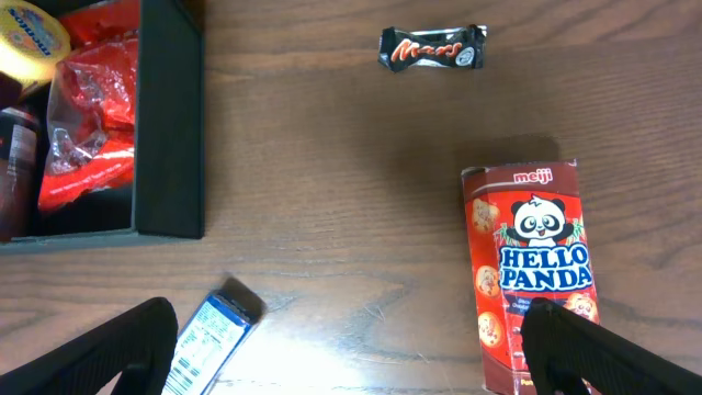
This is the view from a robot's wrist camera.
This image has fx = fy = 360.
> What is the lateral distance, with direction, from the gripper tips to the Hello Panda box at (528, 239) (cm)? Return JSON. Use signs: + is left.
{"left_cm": -11.2}
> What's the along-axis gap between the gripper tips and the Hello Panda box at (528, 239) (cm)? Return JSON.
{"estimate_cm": 11.9}
